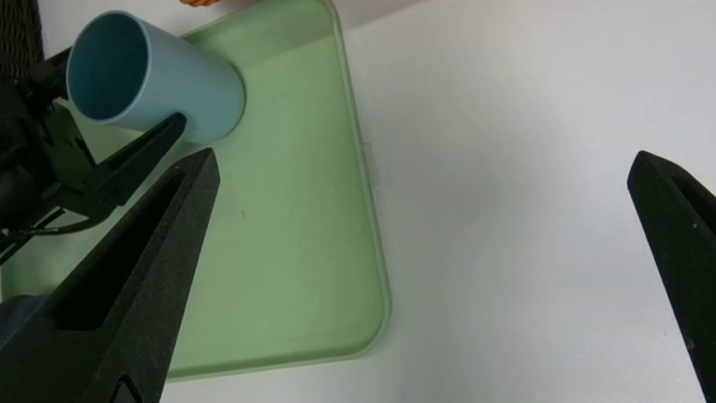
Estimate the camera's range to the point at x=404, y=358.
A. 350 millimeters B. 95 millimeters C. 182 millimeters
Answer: A
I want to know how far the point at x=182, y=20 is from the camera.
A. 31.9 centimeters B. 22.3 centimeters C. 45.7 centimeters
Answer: C
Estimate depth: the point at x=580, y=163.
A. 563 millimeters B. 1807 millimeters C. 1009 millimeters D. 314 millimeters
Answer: D
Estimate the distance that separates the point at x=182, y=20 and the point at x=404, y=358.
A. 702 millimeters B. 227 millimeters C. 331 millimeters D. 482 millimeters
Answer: C
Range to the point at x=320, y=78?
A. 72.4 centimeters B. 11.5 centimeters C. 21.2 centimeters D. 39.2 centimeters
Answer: D
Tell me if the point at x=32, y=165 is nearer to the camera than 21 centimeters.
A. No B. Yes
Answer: A
